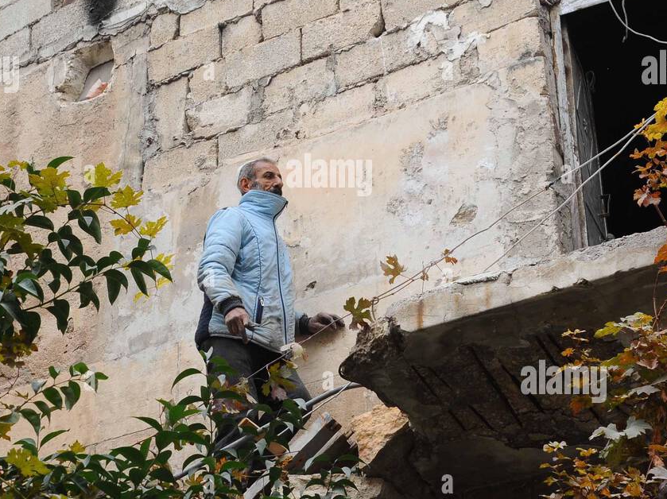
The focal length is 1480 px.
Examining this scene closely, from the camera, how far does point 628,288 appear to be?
5.13 meters

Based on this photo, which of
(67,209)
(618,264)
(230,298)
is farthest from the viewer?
(67,209)

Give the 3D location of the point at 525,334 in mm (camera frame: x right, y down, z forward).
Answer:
(681, 301, 5285)

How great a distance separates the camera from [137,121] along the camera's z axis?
7.99 metres

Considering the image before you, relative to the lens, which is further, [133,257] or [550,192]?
[550,192]

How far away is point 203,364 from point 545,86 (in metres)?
2.03

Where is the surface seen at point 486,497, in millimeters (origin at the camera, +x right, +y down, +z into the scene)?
(628, 1017, 6104)

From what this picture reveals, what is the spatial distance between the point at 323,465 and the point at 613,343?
1.29 meters

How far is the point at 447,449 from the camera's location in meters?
5.85

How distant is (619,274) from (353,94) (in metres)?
2.49

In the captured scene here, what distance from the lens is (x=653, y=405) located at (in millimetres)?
4971

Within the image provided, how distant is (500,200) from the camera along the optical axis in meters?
6.51

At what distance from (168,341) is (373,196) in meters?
1.25

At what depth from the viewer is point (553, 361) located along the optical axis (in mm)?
5409

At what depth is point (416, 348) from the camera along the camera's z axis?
5.35 metres

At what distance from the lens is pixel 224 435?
5792mm

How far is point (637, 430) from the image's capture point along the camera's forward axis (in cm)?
488

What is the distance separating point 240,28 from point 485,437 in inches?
118

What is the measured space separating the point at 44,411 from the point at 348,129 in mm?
2647

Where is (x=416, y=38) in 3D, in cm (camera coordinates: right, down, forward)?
(40, -102, 713)

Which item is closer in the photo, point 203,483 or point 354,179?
point 203,483

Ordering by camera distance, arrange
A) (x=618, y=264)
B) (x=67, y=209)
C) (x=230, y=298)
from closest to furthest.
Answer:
1. (x=618, y=264)
2. (x=230, y=298)
3. (x=67, y=209)

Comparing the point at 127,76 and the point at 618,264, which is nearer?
the point at 618,264
